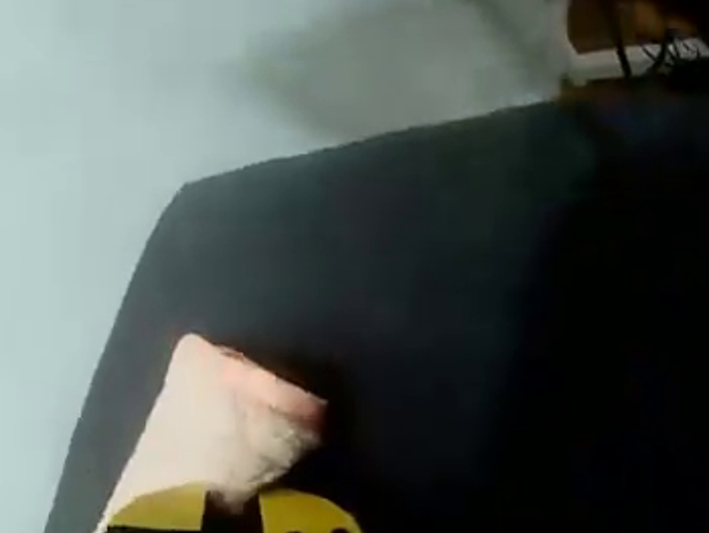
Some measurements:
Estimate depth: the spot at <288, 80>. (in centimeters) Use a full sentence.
The spot at <288, 80> appears at a camera distance of 63.1 cm.
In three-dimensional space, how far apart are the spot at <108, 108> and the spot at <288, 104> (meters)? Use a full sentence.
Measured point to point, the spot at <108, 108> and the spot at <288, 104> are 0.277 m apart.
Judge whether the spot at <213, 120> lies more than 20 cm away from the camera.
yes
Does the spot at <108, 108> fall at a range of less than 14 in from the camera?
no
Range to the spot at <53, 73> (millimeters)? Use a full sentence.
The range from the camera to the spot at <53, 73> is 434 mm.
